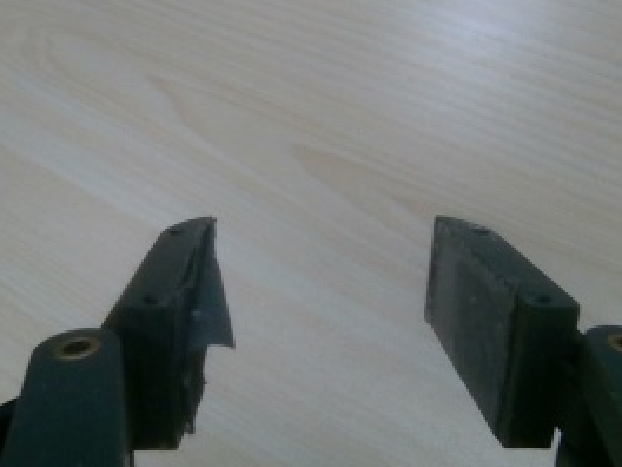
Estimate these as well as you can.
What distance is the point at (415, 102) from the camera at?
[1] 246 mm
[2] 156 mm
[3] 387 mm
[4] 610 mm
[1]
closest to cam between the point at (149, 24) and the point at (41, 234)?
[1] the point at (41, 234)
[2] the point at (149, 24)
[1]
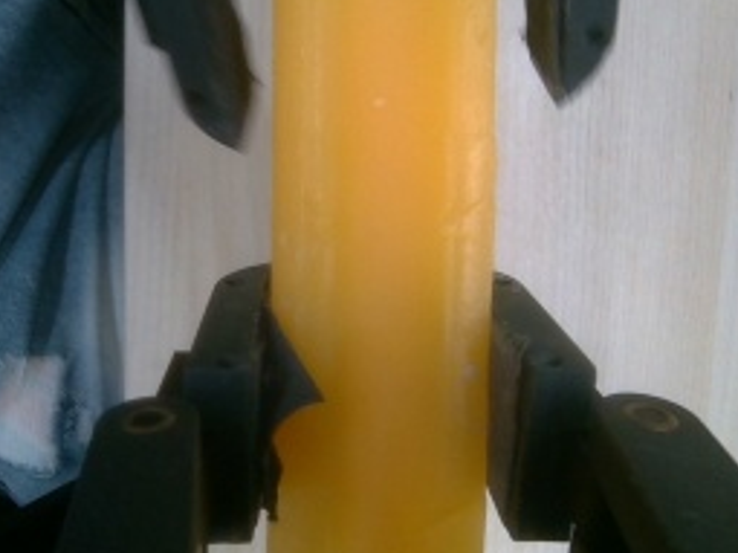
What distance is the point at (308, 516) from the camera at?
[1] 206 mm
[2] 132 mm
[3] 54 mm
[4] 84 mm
[4]
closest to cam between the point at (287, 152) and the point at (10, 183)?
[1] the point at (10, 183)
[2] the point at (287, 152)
[2]
